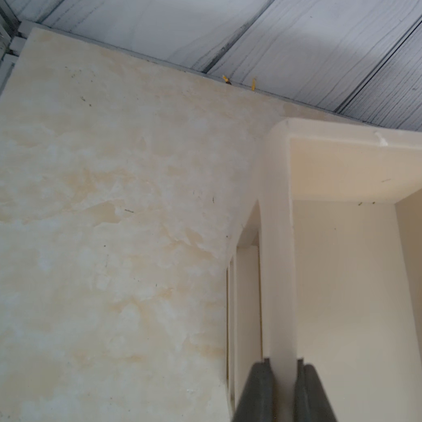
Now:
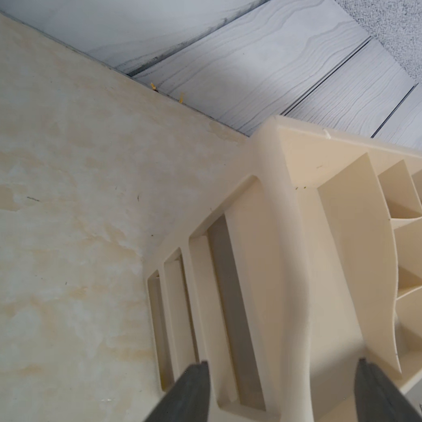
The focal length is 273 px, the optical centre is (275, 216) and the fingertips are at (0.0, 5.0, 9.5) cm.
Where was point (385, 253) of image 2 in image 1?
out of view
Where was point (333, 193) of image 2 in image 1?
[412, 217]
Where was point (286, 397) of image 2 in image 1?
out of view
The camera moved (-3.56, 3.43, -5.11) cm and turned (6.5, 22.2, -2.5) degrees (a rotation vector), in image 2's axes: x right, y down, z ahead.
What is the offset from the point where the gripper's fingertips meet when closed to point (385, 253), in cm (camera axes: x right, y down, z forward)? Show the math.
Same point in image 1: out of view, so can't triangulate
Depth by eye ~ 18.1 cm
Right of the camera ~ 7.3 cm
Down from the camera ~ 2.3 cm
From the fingertips = (right, down, depth) - fingertips = (7.3, 2.3, 18.1) - (0.0, 5.0, 9.5) = (7.3, -2.7, 8.6) cm
Between the fingers? no
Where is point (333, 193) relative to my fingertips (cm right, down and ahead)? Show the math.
Same point in image 1: (412, 217)
Lens distortion: small
Without the rotation = (412, 217) rotated by (-6.5, -22.2, 2.5) degrees = (296, 250)
Parallax in y = 250 - 193 = 57 px
Pixels from centre = 250 - 216 = 34 px
Depth = (focal length * move down - pixels from centre * move ahead) / parallax = (273 * 3.43 - 34 * (-5.11)) / 57 = (936.39 - (-173.74)) / 57 = 1110.13 / 57 = 19.5 cm
Right of the camera = (x - centre x) * depth / focal length = (333 - 275) * 19.5 / 273 = 4.1 cm
Down from the camera = (y - centre y) * depth / focal length = (193 - 216) * 19.5 / 273 = -1.6 cm
From the fingertips = (right, down, depth) - fingertips = (4.1, -1.6, 19.5) - (0.0, 5.0, 9.5) = (4.1, -6.6, 10.0) cm
Between the fingers? no
